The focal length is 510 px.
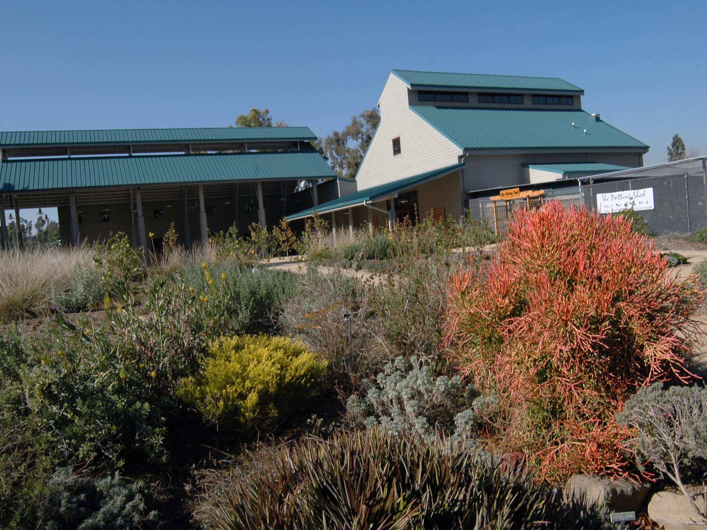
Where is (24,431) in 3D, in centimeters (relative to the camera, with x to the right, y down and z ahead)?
(-219, 111, 347)

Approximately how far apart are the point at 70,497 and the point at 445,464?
2152mm

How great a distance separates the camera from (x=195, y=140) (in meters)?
28.8

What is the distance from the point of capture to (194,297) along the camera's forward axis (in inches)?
196

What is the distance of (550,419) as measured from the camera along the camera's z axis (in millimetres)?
3433

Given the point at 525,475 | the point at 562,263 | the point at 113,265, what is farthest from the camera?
the point at 113,265

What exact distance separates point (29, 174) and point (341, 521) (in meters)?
27.2

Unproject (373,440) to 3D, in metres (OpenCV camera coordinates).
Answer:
(0.10, 0.86, 2.52)

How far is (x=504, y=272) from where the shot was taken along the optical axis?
3303 mm

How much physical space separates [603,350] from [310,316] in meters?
2.97

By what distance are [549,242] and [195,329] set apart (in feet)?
9.87

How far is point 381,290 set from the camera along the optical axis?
583 centimetres

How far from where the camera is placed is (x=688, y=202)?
56.6 feet

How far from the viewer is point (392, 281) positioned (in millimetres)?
5613

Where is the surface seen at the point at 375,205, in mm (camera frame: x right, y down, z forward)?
(1173, -3157, 27261)

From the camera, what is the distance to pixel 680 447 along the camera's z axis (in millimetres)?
2874

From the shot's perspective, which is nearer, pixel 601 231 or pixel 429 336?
pixel 601 231

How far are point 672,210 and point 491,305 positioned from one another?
18.1 m

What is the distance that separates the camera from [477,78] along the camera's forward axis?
99.5 feet

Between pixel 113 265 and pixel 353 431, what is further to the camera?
pixel 113 265

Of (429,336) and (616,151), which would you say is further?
(616,151)

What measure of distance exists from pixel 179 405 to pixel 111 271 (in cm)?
410

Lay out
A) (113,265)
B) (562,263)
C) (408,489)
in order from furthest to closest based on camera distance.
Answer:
(113,265) > (562,263) > (408,489)
